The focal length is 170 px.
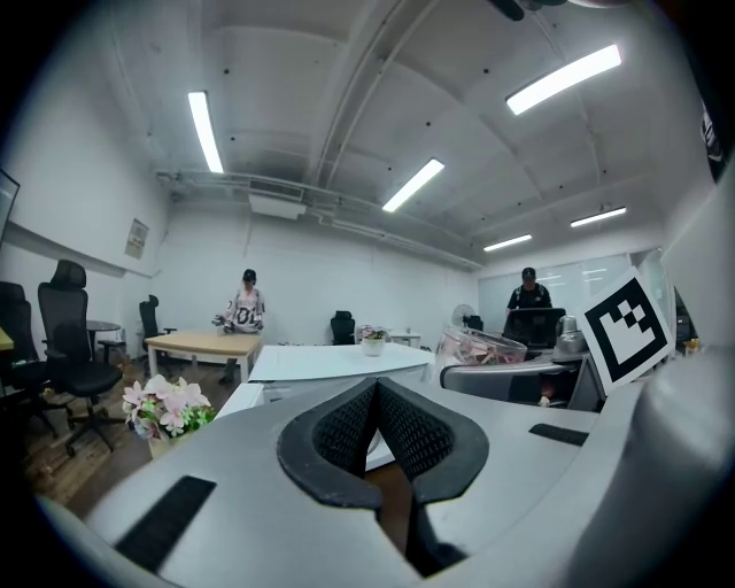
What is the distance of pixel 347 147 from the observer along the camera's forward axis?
2231 mm

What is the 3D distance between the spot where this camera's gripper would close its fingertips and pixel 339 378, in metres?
0.211

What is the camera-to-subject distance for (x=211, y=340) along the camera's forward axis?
1.343 m

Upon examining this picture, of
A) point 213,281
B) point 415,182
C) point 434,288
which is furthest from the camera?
point 434,288

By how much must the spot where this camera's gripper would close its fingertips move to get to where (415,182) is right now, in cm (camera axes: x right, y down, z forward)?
(58.3, -154.9, 194.2)

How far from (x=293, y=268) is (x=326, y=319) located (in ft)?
3.916

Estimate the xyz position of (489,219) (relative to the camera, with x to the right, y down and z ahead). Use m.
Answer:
(3.216, -2.000, 3.959)

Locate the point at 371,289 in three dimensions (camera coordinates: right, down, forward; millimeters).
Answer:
(13, -79, 3758)

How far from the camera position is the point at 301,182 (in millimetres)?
2848

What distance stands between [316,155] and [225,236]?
7.324 feet

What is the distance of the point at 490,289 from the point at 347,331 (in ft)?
14.843

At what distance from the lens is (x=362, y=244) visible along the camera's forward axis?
12.426ft

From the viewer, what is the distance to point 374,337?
427mm

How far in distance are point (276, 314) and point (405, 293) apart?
286.4 centimetres

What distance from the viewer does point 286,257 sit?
122.57 inches

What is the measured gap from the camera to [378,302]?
12.464ft

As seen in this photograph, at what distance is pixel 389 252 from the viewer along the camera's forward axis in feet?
13.315

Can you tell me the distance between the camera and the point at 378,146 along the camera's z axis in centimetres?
222.9

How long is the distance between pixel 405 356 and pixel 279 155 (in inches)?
132.26

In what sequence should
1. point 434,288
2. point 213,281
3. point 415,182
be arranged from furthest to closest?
1. point 434,288
2. point 213,281
3. point 415,182

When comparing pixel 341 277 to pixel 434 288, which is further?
pixel 434 288

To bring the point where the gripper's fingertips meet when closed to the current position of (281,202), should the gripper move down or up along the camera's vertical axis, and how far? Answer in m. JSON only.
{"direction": "up", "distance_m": 1.586}

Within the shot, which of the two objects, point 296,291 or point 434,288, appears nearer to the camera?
point 296,291

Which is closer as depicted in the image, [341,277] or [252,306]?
[252,306]

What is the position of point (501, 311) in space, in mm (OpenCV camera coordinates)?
(3797, 532, 4357)

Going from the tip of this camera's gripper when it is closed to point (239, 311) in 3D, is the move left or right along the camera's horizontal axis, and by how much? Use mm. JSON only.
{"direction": "left", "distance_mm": 1805}

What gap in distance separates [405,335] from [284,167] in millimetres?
3737
